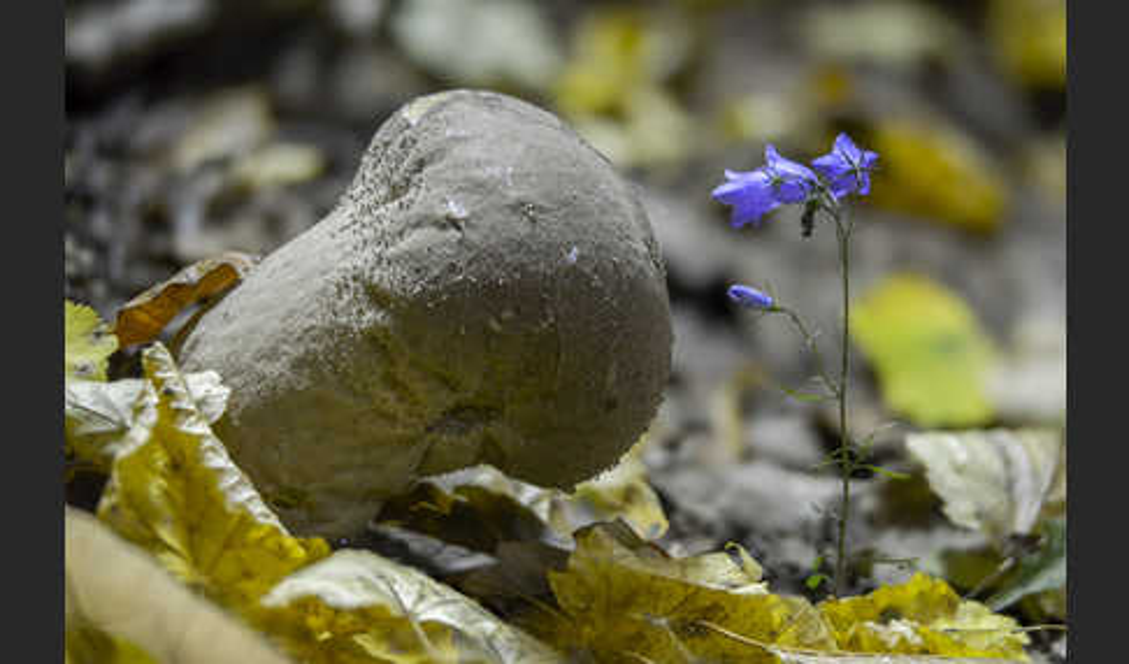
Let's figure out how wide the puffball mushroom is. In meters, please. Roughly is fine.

Roughly 0.08 m.

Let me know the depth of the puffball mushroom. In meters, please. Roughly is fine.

About 0.39 m from the camera.

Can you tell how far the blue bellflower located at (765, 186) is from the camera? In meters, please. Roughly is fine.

Estimated at 0.42 m.

